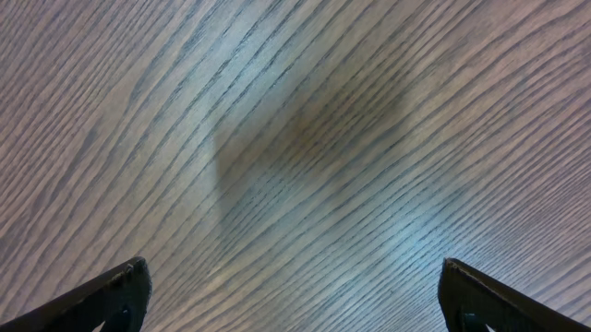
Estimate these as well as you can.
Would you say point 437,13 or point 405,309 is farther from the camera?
point 405,309

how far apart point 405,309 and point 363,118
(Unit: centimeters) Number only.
14.3

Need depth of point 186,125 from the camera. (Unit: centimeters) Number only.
18.6

